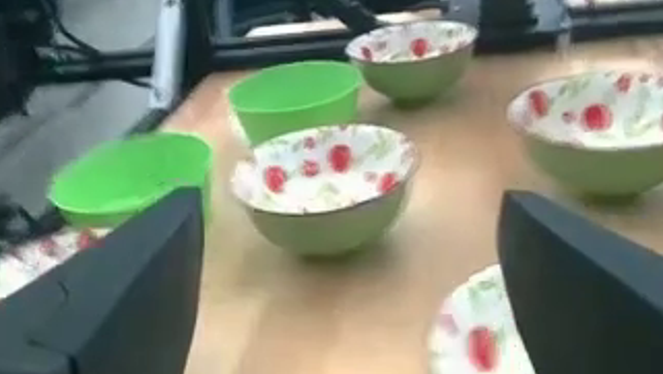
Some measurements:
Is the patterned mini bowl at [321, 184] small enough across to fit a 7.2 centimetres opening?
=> nope
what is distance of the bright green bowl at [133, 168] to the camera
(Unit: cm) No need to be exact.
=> Looks like 50 centimetres.
